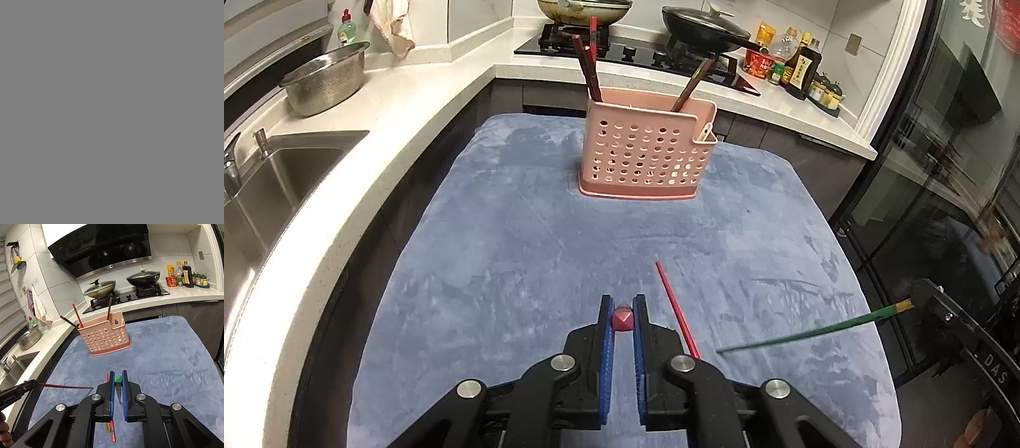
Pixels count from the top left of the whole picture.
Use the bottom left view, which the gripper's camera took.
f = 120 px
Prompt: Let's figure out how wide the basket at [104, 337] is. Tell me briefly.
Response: Width-wise, the basket at [104, 337] comes in at 17.9 centimetres.

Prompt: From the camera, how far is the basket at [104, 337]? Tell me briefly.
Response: The basket at [104, 337] sits 46.0 centimetres from the camera.

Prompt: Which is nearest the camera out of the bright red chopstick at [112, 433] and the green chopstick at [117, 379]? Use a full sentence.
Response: Of the two, the bright red chopstick at [112, 433] and the green chopstick at [117, 379], the one nearest the camera is the green chopstick.

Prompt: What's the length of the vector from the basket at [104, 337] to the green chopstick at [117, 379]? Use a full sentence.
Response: In the real scene, the basket at [104, 337] and the green chopstick at [117, 379] are separated by 35.8 centimetres, point to point.

